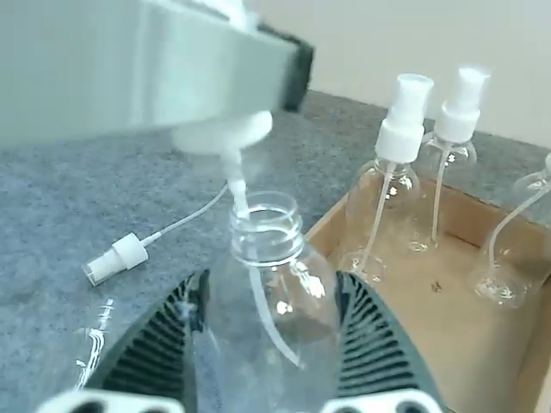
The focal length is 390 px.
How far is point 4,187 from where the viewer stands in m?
0.355

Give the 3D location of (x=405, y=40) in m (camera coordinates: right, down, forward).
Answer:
(0.130, -0.180, 0.420)

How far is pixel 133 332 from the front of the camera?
9.0cm

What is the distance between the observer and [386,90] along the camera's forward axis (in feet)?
1.507

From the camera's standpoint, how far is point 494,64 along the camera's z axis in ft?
1.290

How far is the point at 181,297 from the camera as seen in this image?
10.7 cm

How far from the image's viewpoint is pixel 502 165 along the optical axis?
0.381 metres

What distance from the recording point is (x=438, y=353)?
0.241 meters

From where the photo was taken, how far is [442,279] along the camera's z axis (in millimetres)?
281

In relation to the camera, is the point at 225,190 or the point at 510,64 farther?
the point at 510,64

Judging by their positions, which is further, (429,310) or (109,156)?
(109,156)

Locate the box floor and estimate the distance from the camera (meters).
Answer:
(482, 335), 0.250 meters

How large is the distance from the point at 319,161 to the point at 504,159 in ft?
0.602

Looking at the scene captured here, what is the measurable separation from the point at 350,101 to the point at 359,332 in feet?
1.373

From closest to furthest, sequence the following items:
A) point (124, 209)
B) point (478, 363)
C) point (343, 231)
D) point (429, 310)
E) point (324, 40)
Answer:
1. point (478, 363)
2. point (429, 310)
3. point (343, 231)
4. point (124, 209)
5. point (324, 40)

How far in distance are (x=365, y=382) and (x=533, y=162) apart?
1.275ft

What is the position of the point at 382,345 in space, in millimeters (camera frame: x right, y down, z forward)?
(22, 32, 90)

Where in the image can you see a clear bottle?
[266,288]

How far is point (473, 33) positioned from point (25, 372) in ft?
1.523
